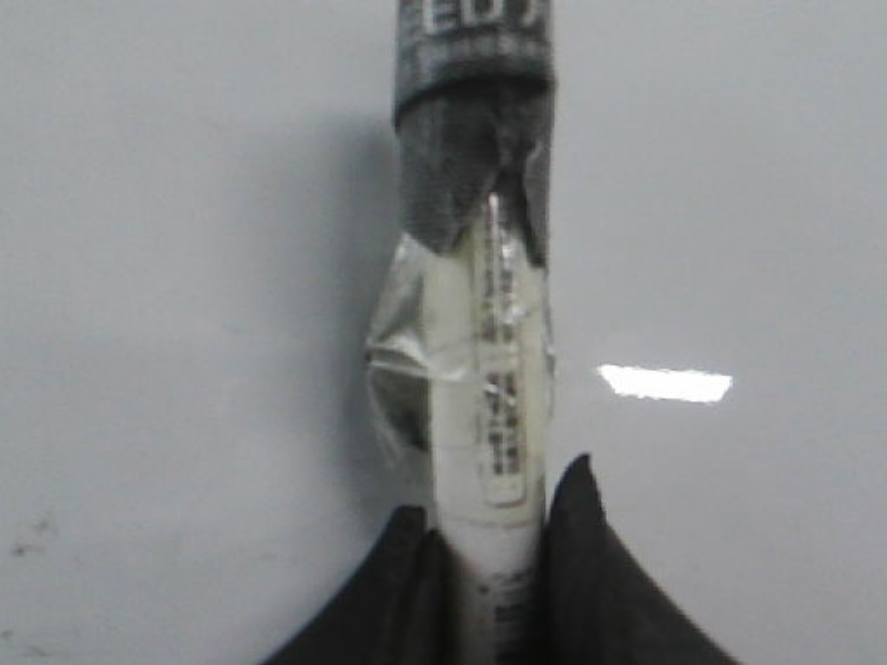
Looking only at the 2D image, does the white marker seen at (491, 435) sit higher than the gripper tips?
Yes
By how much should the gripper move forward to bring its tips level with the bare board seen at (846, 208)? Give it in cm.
Around 5.6 cm
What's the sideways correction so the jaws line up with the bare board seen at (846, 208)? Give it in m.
Right: 0.063 m
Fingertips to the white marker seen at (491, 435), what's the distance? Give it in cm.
Around 3.1 cm
